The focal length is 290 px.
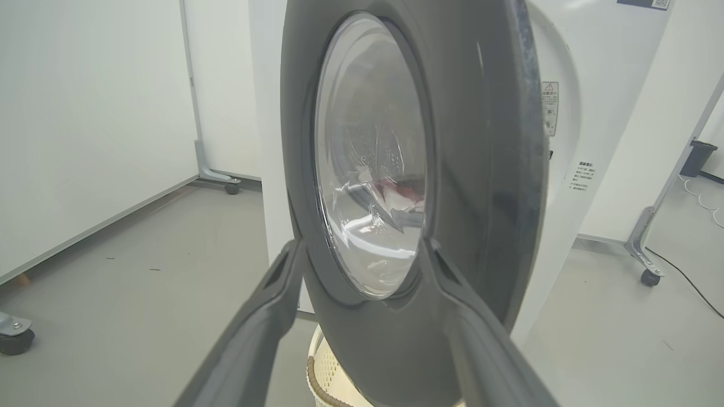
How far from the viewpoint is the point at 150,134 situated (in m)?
0.891

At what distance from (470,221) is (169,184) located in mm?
1153

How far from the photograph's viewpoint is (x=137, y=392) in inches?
18.59

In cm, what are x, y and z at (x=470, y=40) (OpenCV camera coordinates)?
(3.9, -5.9, 10.4)

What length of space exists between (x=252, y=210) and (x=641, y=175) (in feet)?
4.269

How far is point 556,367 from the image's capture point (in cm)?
60.6

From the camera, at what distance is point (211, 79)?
3.231 ft

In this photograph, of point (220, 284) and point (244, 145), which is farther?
point (244, 145)

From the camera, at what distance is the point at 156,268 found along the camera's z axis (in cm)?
75.5

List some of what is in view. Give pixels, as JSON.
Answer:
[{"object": "castor", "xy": [13, 341]}]

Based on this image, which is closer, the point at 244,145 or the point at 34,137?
the point at 34,137

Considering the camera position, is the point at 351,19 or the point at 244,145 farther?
the point at 244,145

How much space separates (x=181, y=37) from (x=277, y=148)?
777 millimetres

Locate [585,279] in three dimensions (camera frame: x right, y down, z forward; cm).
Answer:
(69.2, 23.6, 90.3)

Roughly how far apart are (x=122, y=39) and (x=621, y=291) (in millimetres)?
1607

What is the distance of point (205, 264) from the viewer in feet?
2.579

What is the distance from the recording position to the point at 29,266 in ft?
2.081

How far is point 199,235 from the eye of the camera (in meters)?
0.908
